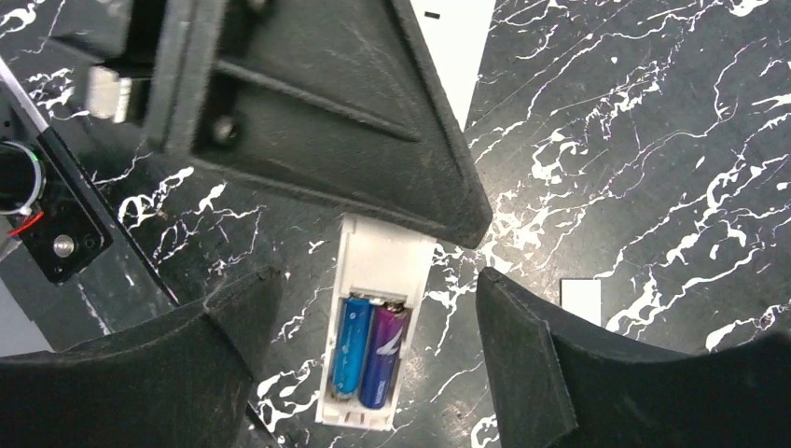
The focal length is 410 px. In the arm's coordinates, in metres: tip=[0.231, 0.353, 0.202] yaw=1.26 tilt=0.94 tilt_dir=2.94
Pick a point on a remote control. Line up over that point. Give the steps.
Remote control: pixel (382, 257)
Where the gripper would land: (374, 275)
Error right in the image ≈ 0.007 m
Error up in the image ≈ 0.007 m
Image right, in the arm's axes = (cos(yaw), sin(yaw)) = (cos(1.26), sin(1.26)) = (0.306, 0.952)
Image up, in the arm's axes = (-sin(yaw), cos(yaw)) = (-0.952, 0.306)
Move = error right × image right + error up × image up = 0.007 × (0.306, 0.952) + 0.007 × (-0.952, 0.306) = (-0.005, 0.009) m
Target = tip + move = (0.231, 0.353) + (-0.005, 0.009) = (0.226, 0.362) m
Length of the move = √((-0.005)² + 0.009²) = 0.010 m
Lined up before moving (within 0.02 m)? 0.010 < 0.02, so yes
